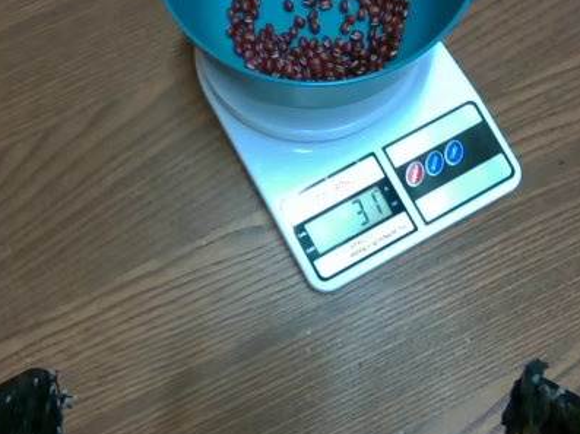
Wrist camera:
For the white scale @ (371, 170), what's the left/right correction for the gripper, in cm?
=> Right 5 centimetres.
Suppose you drive the end effector forward by 9 centimetres. Would you still come up short of the white scale @ (371, 170)? (yes/no)
=> Yes.
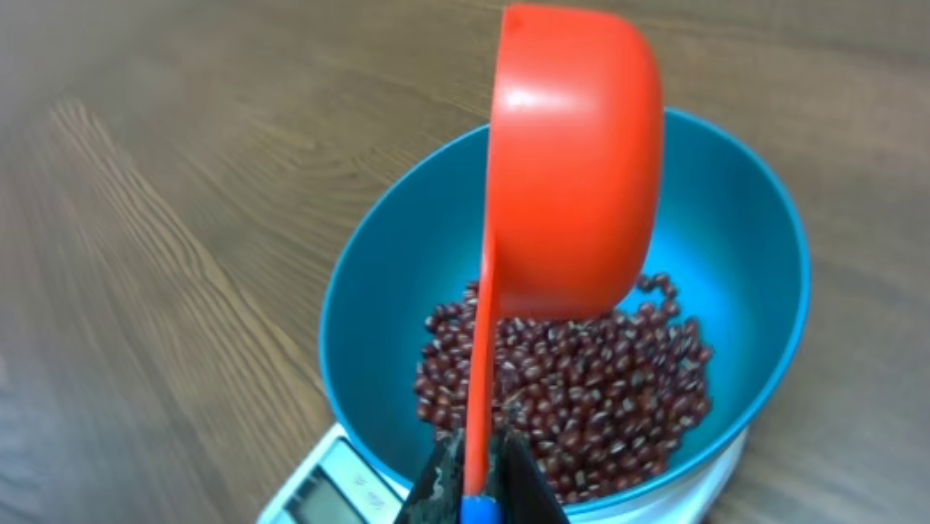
For the white scale @ (325, 521), what's the left/right correction for the gripper, in cm?
=> Left 8 centimetres.
Suppose you drive the end effector forward by 1 centimetre. Would you still come up short of the orange scoop @ (577, 93)? (yes/no)
=> Yes.
